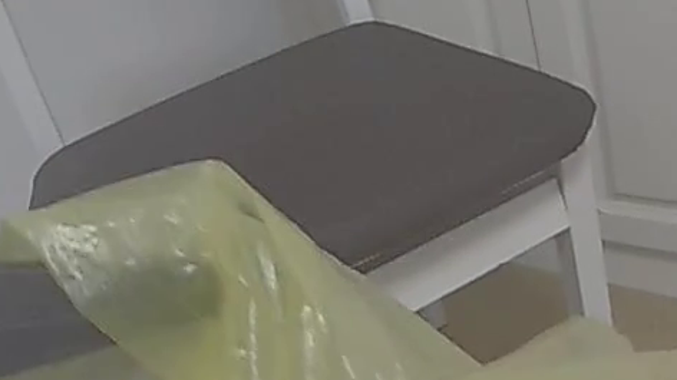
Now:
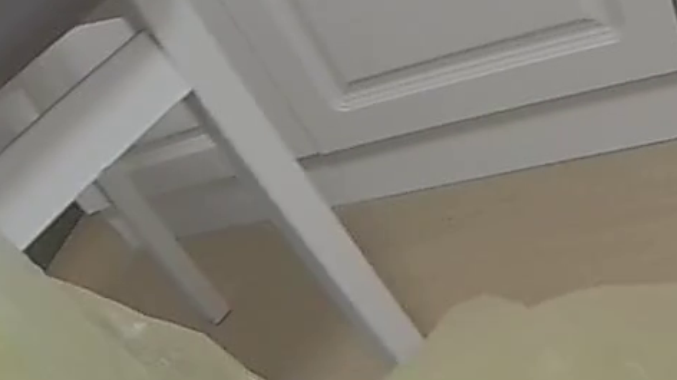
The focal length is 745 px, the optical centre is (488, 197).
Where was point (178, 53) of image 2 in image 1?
[571, 200]
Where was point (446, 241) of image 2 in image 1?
[644, 343]
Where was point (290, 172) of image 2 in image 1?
[600, 294]
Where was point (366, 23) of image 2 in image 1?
[652, 158]
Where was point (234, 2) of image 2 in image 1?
hidden
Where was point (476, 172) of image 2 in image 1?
out of view
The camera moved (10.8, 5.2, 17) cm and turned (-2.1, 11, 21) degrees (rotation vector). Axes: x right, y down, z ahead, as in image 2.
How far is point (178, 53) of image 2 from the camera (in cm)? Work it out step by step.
In image 1: (571, 200)
Lens distortion: too large to triangulate
Depth by eye ≈ 35.0 cm
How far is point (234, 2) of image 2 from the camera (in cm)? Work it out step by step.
In image 1: hidden, so can't triangulate
Depth by eye ≈ 67.8 cm
